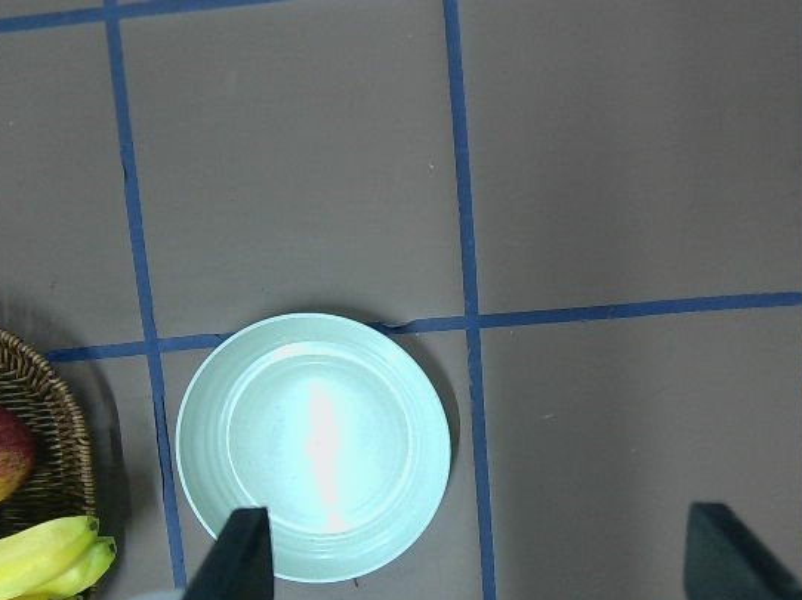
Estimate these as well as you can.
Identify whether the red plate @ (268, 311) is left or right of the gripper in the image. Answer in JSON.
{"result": null}

am i left of the plate @ (312, 442)
Answer in JSON.
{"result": false}

